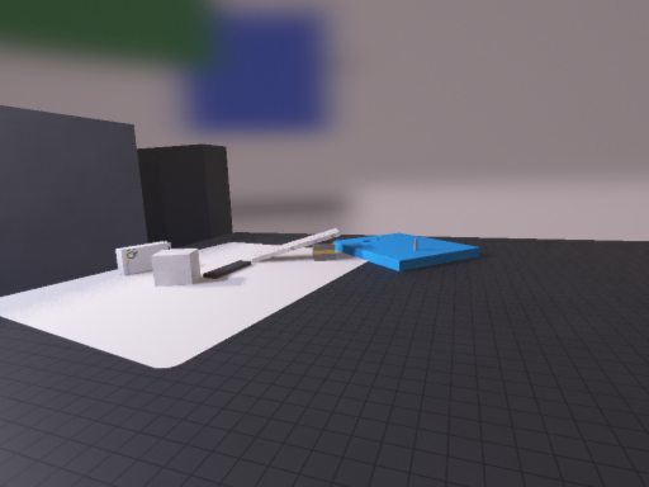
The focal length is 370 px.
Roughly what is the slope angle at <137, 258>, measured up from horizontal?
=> Around 90 degrees.
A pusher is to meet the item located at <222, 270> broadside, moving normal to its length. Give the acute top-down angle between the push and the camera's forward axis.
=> Around 67 degrees.
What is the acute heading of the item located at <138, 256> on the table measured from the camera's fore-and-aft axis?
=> Around 39 degrees.
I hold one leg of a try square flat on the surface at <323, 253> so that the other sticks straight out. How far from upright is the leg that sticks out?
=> Around 90 degrees.
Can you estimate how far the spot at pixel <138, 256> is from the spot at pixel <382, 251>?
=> Around 38 centimeters.
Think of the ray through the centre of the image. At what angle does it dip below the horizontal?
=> Around 10 degrees.
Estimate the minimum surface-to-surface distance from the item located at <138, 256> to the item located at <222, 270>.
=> Around 10 centimeters.
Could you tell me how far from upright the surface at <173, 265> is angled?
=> Around 0 degrees.
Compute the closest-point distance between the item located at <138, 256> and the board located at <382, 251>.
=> Around 28 centimeters.
